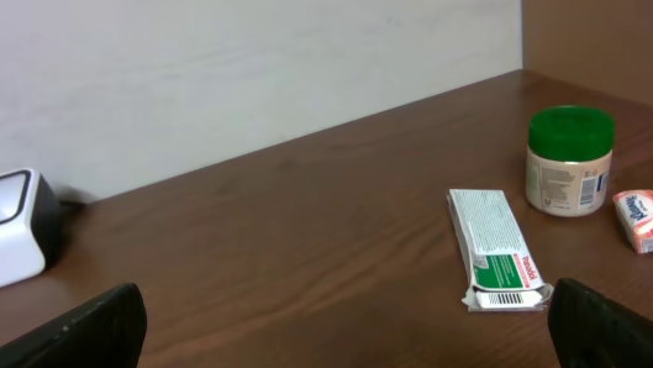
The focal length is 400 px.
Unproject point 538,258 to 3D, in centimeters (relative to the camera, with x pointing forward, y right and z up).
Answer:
(32.5, 17.6, -6.2)

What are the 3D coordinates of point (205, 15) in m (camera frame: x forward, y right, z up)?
(0.520, -0.157, 0.220)

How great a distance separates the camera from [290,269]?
379mm

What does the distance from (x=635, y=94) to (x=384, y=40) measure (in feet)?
1.165

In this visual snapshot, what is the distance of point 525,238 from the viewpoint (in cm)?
34.8

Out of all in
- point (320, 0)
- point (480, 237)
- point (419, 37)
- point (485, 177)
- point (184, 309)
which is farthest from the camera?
point (419, 37)

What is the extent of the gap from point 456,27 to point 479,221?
41.6 centimetres

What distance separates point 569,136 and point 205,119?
45.7 centimetres

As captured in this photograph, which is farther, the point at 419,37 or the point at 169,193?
the point at 419,37

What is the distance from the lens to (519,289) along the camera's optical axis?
28.0 centimetres

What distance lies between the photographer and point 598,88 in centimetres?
56.7

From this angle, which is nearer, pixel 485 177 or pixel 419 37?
pixel 485 177

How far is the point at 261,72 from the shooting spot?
574mm

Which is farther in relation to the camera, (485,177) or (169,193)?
(169,193)

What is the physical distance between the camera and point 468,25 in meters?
0.640

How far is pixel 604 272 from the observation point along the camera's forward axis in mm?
298

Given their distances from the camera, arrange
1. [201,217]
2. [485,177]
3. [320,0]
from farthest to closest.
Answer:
1. [320,0]
2. [201,217]
3. [485,177]

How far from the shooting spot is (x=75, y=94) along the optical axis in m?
0.511

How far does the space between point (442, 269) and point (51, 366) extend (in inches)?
12.18

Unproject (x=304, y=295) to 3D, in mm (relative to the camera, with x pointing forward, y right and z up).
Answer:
(346, -19, -95)

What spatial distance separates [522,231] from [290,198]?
0.259 metres

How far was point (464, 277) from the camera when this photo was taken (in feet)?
1.066

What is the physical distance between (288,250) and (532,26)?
0.564 meters
